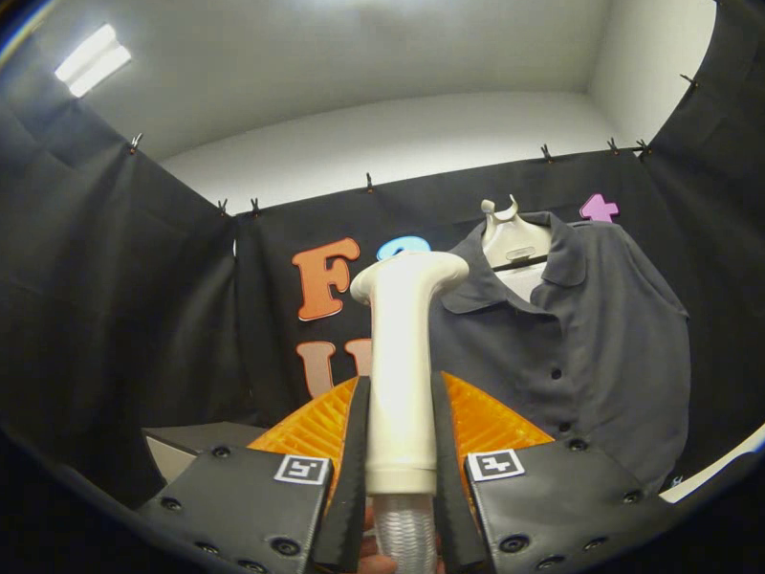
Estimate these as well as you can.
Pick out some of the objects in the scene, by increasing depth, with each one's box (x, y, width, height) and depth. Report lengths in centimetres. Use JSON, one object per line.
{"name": "dark gray shirt", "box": [429, 212, 261, 279], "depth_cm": 34.4}
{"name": "white clothes hanger", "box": [481, 195, 71, 76], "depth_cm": 49.2}
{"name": "blue number 2", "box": [376, 236, 55, 24], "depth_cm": 114.7}
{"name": "orange letter F", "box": [292, 237, 68, 84], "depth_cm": 116.6}
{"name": "black curtain", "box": [237, 150, 463, 268], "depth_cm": 118.9}

